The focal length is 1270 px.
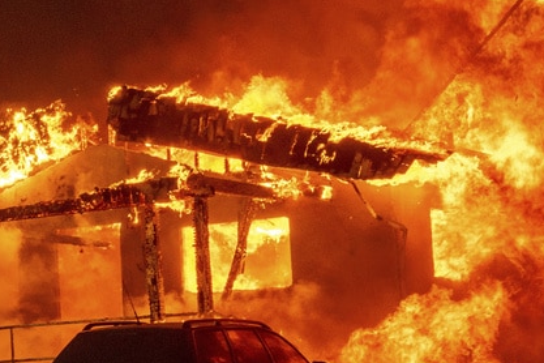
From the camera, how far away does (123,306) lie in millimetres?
21680

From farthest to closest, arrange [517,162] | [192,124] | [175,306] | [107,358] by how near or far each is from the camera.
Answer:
[175,306] > [517,162] > [192,124] > [107,358]

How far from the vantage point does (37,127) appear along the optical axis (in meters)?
21.0

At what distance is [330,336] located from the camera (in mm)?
19695

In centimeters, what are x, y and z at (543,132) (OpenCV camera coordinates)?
(399, -71, 1836)

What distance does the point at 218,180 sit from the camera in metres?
15.7

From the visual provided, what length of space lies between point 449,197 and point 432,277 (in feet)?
4.14

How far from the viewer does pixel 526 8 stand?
1864 centimetres

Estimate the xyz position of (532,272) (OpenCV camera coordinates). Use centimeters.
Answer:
(396, 139, 1906)

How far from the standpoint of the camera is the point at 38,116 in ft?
69.2

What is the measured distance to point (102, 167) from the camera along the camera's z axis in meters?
22.4

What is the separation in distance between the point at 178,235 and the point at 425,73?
5298mm

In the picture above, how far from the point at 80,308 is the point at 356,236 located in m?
6.62

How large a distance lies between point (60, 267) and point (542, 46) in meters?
10.4

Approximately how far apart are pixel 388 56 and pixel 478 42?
8.12ft

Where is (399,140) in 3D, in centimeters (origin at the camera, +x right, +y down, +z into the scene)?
(171, -55, 1693)

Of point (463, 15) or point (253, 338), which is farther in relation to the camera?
point (463, 15)

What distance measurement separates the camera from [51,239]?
22.7m

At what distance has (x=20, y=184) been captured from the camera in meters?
21.5

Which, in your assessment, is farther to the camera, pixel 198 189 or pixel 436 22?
pixel 436 22

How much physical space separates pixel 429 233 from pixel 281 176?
3.12m

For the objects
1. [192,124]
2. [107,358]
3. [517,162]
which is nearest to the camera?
[107,358]

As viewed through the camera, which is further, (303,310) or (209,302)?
(303,310)
